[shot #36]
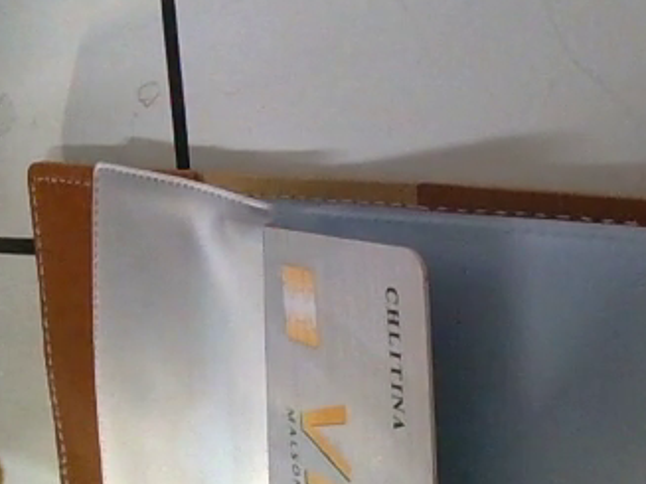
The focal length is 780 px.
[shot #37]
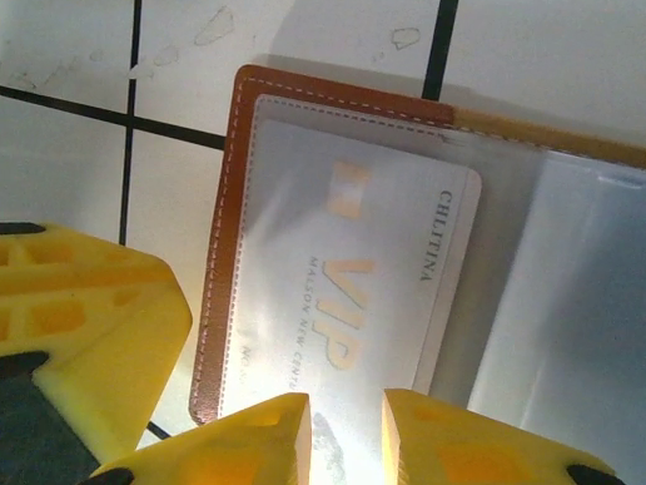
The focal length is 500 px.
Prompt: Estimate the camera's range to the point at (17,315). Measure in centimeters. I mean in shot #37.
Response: From where the picture was taken, the point at (17,315) is about 10 cm away.

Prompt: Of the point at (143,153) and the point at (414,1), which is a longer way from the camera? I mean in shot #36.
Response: Of the point at (143,153) and the point at (414,1), the camera is farther from the point at (143,153).

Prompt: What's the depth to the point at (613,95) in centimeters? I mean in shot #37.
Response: In camera coordinates, the point at (613,95) has a depth of 8 cm.

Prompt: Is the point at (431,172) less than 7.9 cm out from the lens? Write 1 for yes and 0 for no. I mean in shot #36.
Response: 0

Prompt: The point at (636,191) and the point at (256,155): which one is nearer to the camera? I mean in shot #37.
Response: Between the point at (636,191) and the point at (256,155), the one more in the foreground is the point at (636,191).

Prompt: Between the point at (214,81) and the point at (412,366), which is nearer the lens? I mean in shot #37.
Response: Of the point at (412,366) and the point at (214,81), the lower depth value goes to the point at (412,366).

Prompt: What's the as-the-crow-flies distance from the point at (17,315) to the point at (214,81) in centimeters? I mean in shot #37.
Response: The segment joining the point at (17,315) and the point at (214,81) has a length of 7 cm.

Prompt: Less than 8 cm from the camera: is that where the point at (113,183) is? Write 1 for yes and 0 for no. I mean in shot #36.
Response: 0

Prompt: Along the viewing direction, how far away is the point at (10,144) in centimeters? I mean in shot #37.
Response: Seen from the camera, the point at (10,144) lies at a depth of 20 cm.

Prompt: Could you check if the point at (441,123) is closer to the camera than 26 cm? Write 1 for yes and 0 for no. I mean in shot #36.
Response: 1

